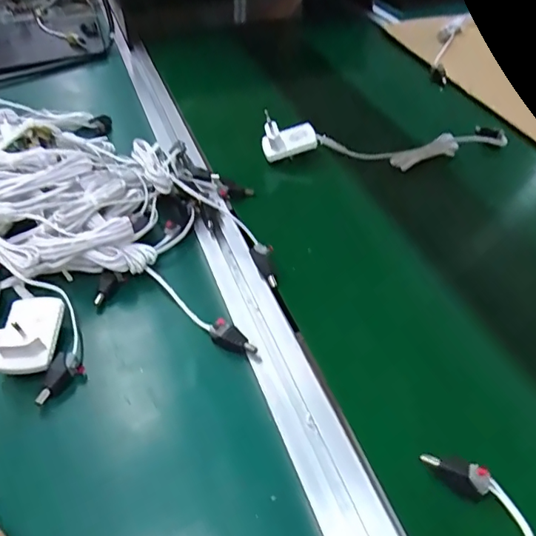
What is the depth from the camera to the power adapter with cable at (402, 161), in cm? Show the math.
Edge pixels: (264, 128), (504, 147)
Actual span parallel to the image plane ≈ 27.4 cm
Span in pixels = √((504 − 264)² + (147 − 128)²) = 241 px
Focal length ≈ 490 px
Depth = focal length × actual span ÷ span in pixels = 490 × 27.4 ÷ 241 = 55.7 cm
